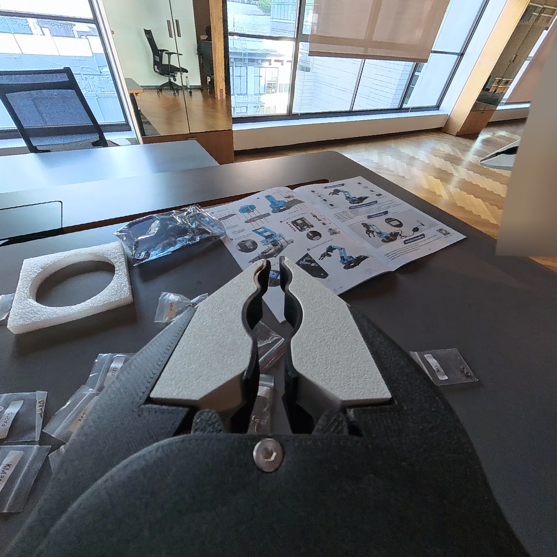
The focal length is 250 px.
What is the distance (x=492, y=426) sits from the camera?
239 mm

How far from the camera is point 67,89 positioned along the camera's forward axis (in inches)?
65.96

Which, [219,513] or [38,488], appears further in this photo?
[38,488]

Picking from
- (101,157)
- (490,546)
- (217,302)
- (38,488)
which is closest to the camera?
(490,546)

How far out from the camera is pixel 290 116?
3.71 m

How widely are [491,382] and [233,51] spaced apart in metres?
3.87

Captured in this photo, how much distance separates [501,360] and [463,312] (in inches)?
2.76

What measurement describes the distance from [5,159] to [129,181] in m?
1.57

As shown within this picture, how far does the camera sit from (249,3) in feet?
8.82

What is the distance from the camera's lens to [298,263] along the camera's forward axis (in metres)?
0.38

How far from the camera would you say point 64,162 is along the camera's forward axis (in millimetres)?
1427

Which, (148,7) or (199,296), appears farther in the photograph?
(148,7)

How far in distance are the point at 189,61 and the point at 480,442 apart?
307.3cm

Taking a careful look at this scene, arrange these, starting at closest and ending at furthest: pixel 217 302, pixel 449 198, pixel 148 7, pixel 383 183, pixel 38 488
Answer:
pixel 217 302
pixel 38 488
pixel 383 183
pixel 148 7
pixel 449 198

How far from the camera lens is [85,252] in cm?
33.9

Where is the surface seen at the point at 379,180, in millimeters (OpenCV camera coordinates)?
(254, -246, 631)

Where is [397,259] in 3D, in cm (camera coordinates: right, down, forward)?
(19.2, -3.0, 40.3)

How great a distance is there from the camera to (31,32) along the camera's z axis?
2129mm

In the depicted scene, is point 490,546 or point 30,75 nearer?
point 490,546

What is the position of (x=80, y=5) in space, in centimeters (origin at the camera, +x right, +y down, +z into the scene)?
(-172.4, -236.2, 217.0)

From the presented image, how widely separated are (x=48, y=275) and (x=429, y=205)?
0.70 meters

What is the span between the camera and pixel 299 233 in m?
0.42

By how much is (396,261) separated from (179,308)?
1.089 feet
